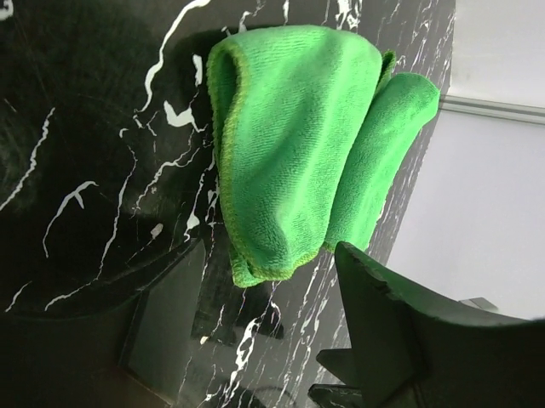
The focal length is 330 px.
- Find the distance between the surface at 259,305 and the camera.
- Approximately 24.8 cm
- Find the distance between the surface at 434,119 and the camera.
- Approximately 72.9 cm
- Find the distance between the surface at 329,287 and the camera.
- Approximately 40.0 cm
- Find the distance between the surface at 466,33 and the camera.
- Approximately 58.5 cm
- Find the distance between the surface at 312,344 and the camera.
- Approximately 41.3 cm
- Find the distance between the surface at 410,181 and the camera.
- Approximately 68.9 cm
